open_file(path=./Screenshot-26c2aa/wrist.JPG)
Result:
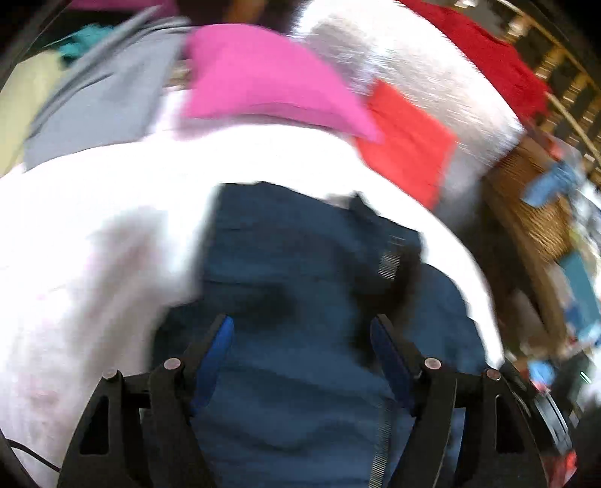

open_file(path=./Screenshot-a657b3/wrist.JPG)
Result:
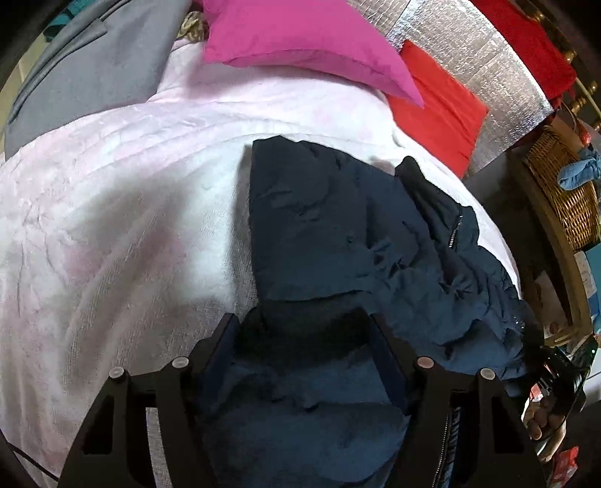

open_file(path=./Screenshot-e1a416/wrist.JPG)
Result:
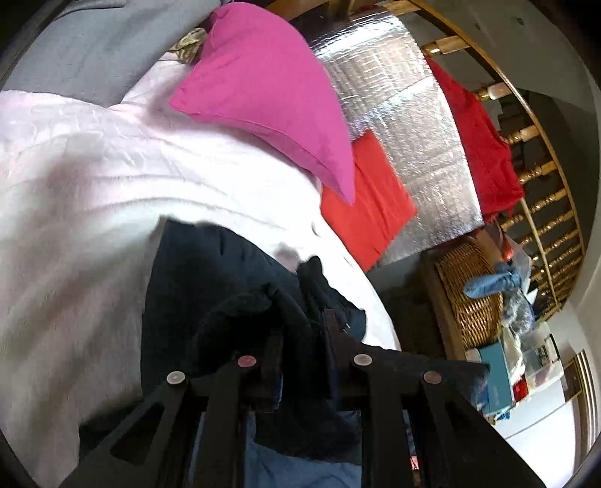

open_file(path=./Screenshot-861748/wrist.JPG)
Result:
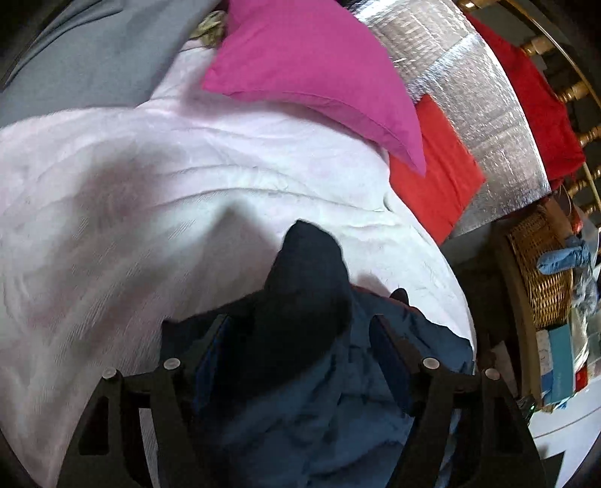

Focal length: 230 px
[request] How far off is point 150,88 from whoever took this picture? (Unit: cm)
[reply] Estimated at 18.4 centimetres.
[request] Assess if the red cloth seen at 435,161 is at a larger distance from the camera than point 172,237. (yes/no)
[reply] yes
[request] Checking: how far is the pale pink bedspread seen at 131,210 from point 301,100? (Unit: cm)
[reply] Best guess: 19.2 centimetres.
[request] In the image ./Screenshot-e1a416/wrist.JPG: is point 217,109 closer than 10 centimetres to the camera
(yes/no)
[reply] no
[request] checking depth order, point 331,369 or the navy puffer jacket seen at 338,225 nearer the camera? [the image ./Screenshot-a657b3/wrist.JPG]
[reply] Point 331,369, I think.
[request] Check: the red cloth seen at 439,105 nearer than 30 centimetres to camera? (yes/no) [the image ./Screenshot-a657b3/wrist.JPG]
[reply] no
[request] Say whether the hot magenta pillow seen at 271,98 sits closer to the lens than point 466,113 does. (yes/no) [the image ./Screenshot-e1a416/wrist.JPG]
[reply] yes
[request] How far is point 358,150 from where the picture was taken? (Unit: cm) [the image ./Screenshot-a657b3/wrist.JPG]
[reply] It's roughly 33.5 centimetres from the lens.
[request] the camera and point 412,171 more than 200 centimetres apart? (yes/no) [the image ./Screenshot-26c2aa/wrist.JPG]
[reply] no
